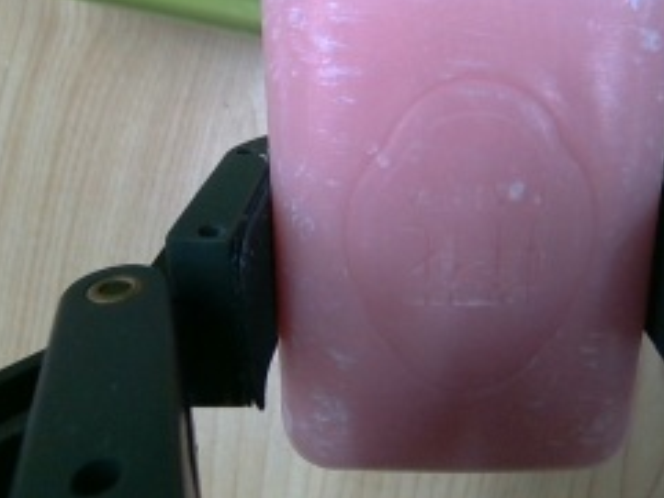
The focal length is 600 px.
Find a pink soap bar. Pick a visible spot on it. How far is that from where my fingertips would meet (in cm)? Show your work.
Where the fingertips would meet: pixel (445, 205), depth: about 11.2 cm
Pink soap bar: pixel (469, 48), depth: about 7.3 cm
Forward = object depth - fingertip depth = 7.3 - 11.2 = -3.9 cm
Right of the fingertips: about -0.1 cm
Down from the fingertips: about -2.2 cm
Straight-line distance = sqrt(forward^2 + right^2 + down^2) = sqrt((-3.9)^2 + (-0.1)^2 + (-2.2)^2) = 4.5 cm
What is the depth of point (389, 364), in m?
0.084
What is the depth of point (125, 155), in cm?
17.4
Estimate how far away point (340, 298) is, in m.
0.082
